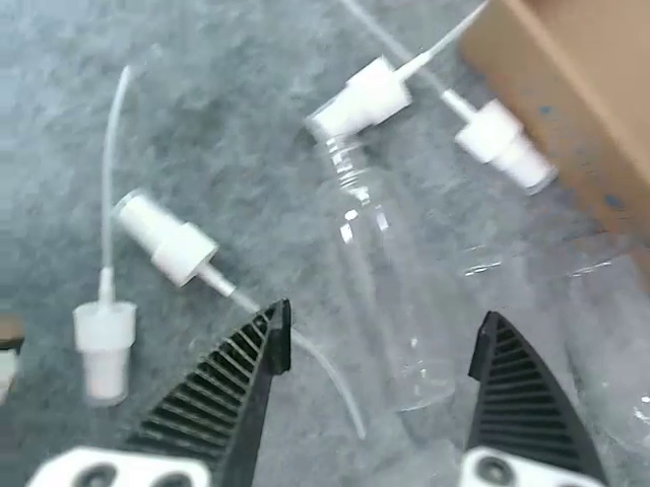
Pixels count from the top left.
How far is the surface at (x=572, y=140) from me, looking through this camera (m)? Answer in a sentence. In this image, the depth of the surface at (x=572, y=140) is roughly 0.188 m.
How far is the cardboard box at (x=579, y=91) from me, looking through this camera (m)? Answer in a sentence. In this image, the depth of the cardboard box at (x=579, y=91) is roughly 0.164 m.
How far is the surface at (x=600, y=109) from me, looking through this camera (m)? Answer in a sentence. In this image, the depth of the surface at (x=600, y=109) is roughly 0.164 m.
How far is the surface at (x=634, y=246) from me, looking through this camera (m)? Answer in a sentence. In this image, the depth of the surface at (x=634, y=246) is roughly 0.205 m.
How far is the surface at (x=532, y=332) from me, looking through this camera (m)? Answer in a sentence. In this image, the depth of the surface at (x=532, y=332) is roughly 0.220 m.
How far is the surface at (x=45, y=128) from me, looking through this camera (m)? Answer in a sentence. In this image, the depth of the surface at (x=45, y=128) is roughly 0.201 m.
